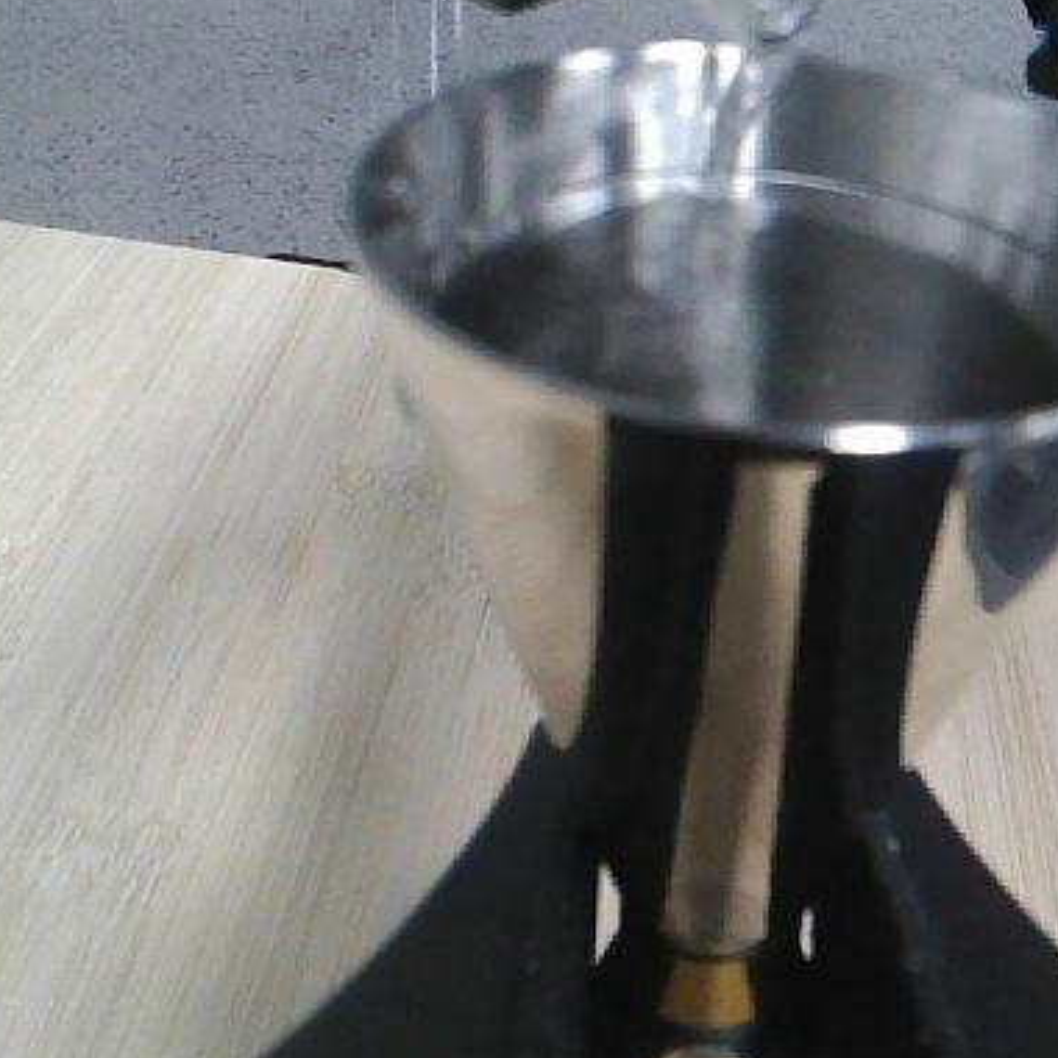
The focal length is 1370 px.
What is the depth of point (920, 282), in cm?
11.6
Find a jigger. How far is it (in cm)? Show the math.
Position in the image: (864, 349)
Edge pixels: (721, 48), (721, 1053)
Size in pixels = 1053 - 48 = 1005 px
Physical size ~ 7.8 cm
Distance = focal length * physical size / size in pixels = 1370 * 7.8 / 1005 = 10.6 cm
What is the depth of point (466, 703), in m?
0.210
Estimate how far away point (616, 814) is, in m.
0.091
